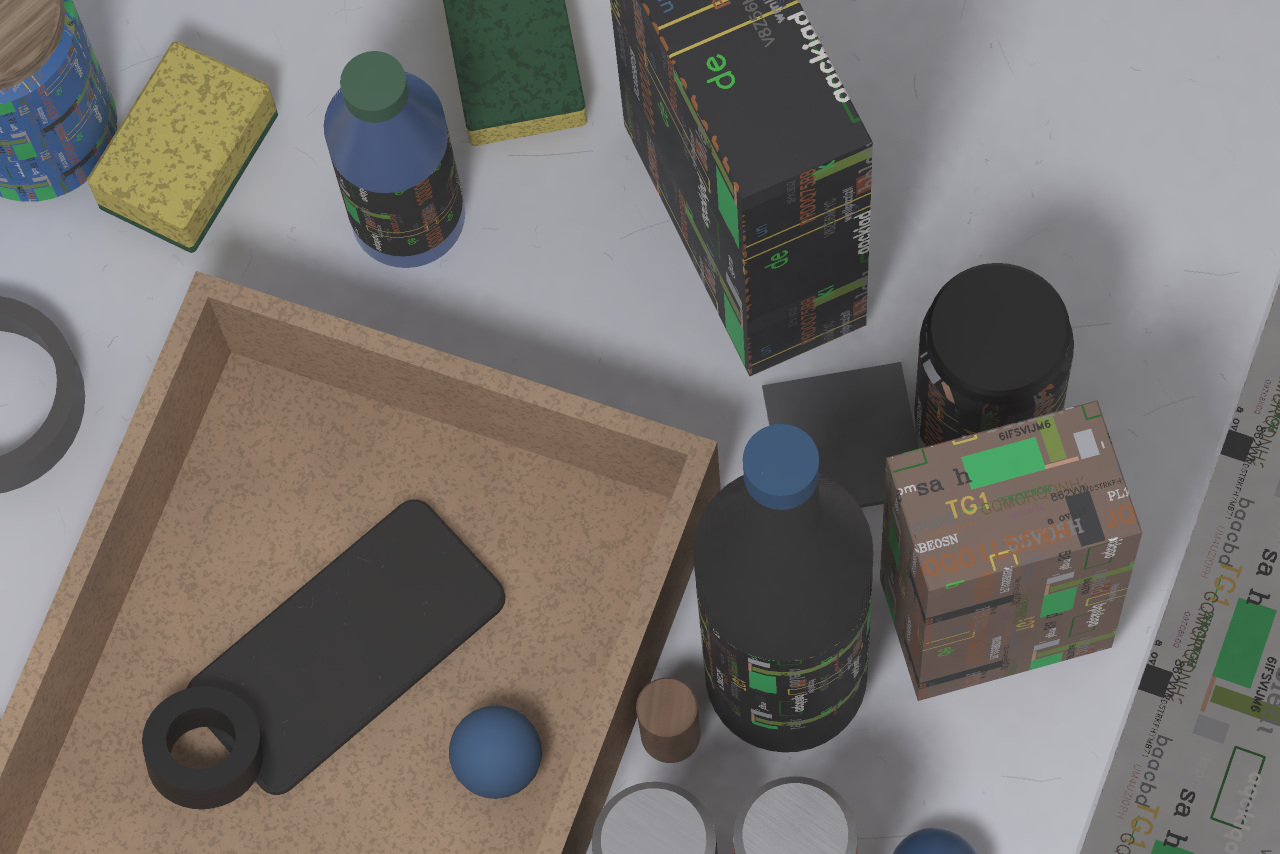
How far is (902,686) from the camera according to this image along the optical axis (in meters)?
1.724

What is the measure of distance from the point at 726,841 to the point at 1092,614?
0.200 m

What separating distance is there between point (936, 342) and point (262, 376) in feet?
1.122

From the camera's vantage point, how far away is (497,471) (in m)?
1.766

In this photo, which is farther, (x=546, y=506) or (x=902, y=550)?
(x=546, y=506)

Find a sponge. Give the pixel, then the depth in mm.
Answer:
(183, 146), 1798 mm

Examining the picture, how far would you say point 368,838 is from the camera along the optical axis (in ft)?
5.601

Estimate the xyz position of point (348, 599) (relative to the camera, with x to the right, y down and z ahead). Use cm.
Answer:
(-13.8, 8.1, 173.9)

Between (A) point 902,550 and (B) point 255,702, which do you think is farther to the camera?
(B) point 255,702

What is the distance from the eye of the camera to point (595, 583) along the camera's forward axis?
1745mm

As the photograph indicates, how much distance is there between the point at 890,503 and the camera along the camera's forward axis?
5.290ft

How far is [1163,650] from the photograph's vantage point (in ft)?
8.581

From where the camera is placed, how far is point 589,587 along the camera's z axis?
1744mm

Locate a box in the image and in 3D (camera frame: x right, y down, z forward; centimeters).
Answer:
(1007,549), at (15.6, 5.2, 156.4)

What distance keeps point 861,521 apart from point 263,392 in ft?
1.207

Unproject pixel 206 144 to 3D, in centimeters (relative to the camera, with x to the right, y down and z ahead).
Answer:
(-21.2, -13.8, 179.8)

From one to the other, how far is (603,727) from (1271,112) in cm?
46.9

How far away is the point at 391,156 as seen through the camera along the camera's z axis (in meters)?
1.699
